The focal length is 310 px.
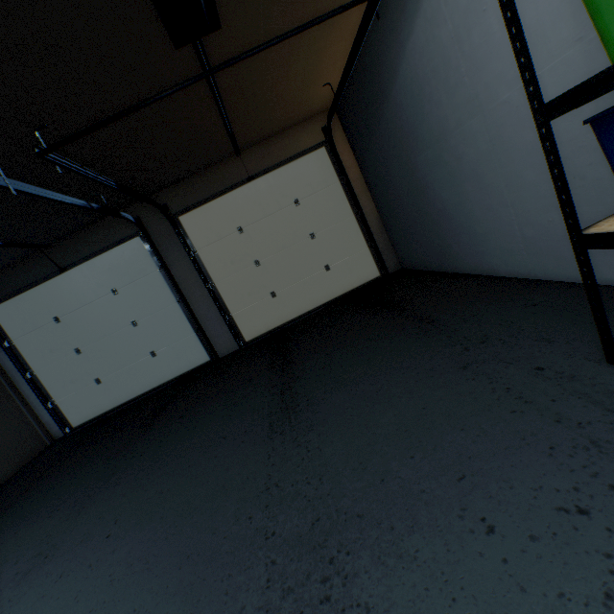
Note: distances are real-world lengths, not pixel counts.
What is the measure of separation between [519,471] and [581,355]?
71 centimetres

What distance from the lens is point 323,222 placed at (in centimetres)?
448

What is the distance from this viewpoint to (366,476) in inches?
50.6

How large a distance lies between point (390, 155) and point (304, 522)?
11.4 ft

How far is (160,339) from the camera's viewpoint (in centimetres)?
452

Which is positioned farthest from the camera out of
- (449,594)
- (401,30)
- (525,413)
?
(401,30)

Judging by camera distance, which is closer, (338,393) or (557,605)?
(557,605)

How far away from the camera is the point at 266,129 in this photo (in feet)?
12.9

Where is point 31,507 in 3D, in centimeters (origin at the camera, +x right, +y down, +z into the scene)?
(-235, 171, 261)

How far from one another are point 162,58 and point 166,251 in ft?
8.81

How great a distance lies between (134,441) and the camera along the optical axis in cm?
296

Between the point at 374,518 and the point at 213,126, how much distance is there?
359 cm

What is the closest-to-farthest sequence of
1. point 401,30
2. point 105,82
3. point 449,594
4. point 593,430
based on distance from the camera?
point 449,594
point 593,430
point 105,82
point 401,30

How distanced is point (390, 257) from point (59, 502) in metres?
4.58

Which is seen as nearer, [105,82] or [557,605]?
[557,605]

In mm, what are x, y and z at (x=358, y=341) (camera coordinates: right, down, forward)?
(457, 304, 2736)

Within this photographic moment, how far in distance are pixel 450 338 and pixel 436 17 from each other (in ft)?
6.93

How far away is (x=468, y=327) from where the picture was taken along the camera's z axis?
6.74ft

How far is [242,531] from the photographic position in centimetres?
132

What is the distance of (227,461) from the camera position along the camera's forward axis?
1.88 meters

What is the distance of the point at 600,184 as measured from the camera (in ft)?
5.14

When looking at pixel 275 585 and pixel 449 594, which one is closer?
pixel 449 594

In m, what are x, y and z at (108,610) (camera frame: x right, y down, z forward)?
(-0.81, 1.24, 1.25)
